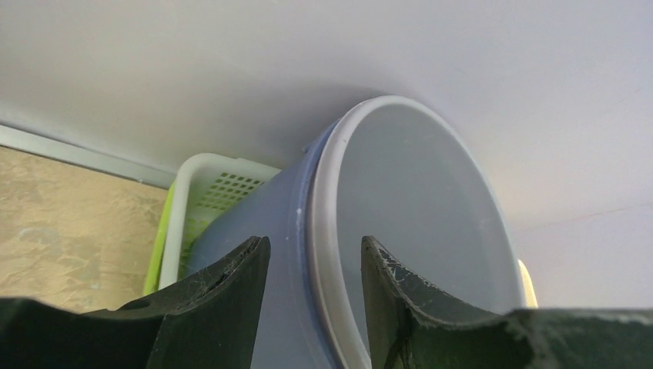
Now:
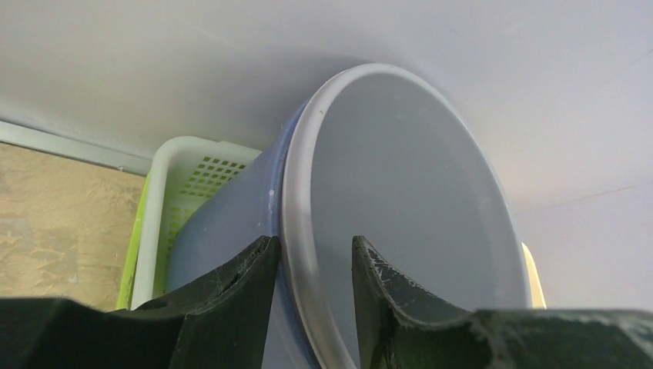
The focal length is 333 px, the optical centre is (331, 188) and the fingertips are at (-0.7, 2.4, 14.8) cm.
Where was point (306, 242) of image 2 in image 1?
[333, 255]
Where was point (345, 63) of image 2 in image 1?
[359, 92]
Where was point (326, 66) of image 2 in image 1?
[342, 94]
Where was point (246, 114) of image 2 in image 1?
[264, 135]
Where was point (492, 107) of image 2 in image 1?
[493, 135]
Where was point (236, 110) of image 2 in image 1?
[255, 131]
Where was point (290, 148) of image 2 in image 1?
[318, 172]
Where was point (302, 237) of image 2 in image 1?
[329, 251]
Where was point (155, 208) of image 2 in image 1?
[179, 220]
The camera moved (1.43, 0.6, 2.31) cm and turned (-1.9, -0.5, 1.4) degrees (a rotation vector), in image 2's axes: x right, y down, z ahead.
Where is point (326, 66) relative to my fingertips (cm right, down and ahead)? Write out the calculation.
In image 1: (342, 94)
Lens distortion: small
Corrected for the turn = (342, 94) rotated by (1.9, 0.5, -1.4) degrees = (343, 82)
Shift in x = 343 − 326 = 17 px
Pixels from centre = 343 − 331 = 12 px
Depth = (focal length × move right − pixels from centre × move ahead) ÷ shift = (333 × 1.43 − 12 × 2.31) ÷ 17 = (476.19 − 27.72) ÷ 17 = 448.47 ÷ 17 = 26.4 cm
Right of the camera = (x − centre x) × depth ÷ focal length = (326 − 331) × 26.4 ÷ 333 = -0.4 cm
Down from the camera = (y − centre y) × depth ÷ focal length = (66 − 188) × 26.4 ÷ 333 = -9.7 cm
From the fingertips = (right, down, depth) − fingertips = (-0.4, -9.7, 26.4) − (-0.7, 2.4, 14.8) = (0.3, -12.1, 11.6) cm
Would closing now pinch that exact spot? no
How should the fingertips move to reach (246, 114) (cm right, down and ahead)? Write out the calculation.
In image 1: (264, 135)
Lens distortion: small
Corrected for the turn = (264, 135) rotated by (1.9, 0.5, -1.4) degrees = (265, 125)
Shift in x = 265 − 246 = 19 px
Pixels from centre = 265 − 331 = -66 px
Depth = (focal length × move right − pixels from centre × move ahead) ÷ shift = (333 × 1.43 − (-66) × 2.31) ÷ 19 = (476.19 − (-152.46)) ÷ 19 = 628.65 ÷ 19 = 33.1 cm
Right of the camera = (x − centre x) × depth ÷ focal length = (246 − 331) × 33.1 ÷ 333 = -8.4 cm
Down from the camera = (y − centre y) × depth ÷ focal length = (114 − 188) × 33.1 ÷ 333 = -7.4 cm
From the fingertips = (right, down, depth) − fingertips = (-8.4, -7.4, 33.1) − (-0.7, 2.4, 14.8) = (-7.7, -9.8, 18.3) cm
Would closing now pinch that exact spot? no
